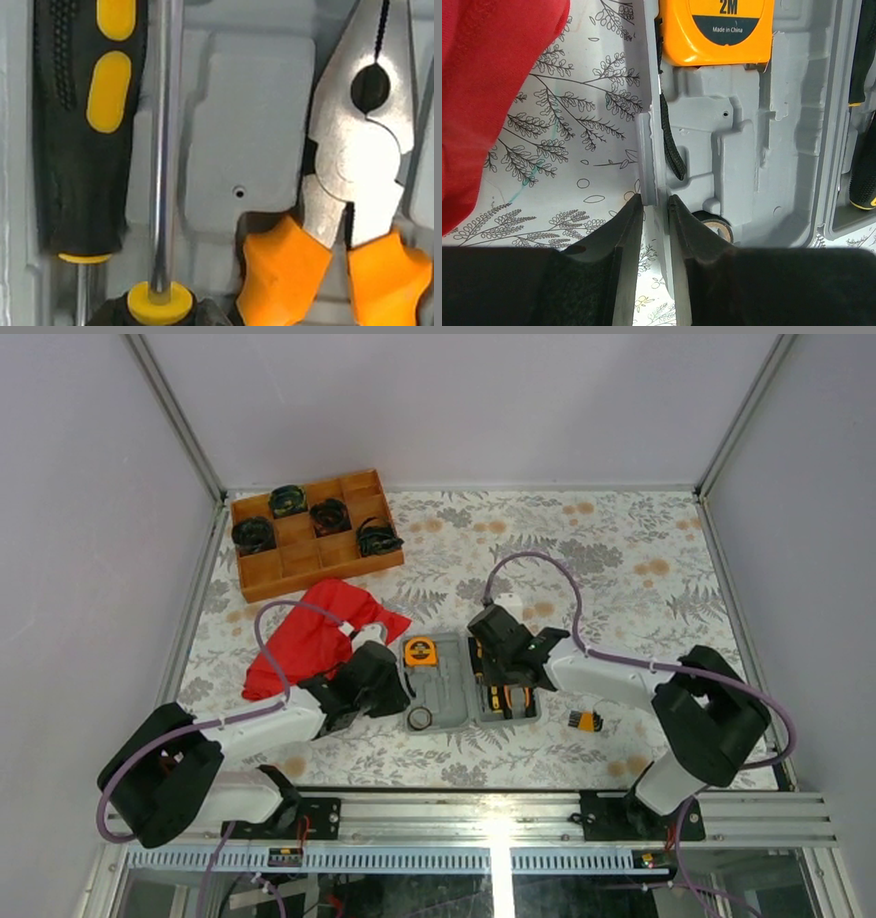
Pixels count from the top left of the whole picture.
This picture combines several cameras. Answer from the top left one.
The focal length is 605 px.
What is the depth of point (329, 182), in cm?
14.4
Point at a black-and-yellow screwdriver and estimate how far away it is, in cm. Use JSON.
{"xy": [81, 61], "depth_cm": 12.9}
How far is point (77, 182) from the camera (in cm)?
14.0
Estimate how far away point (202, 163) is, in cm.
14.7
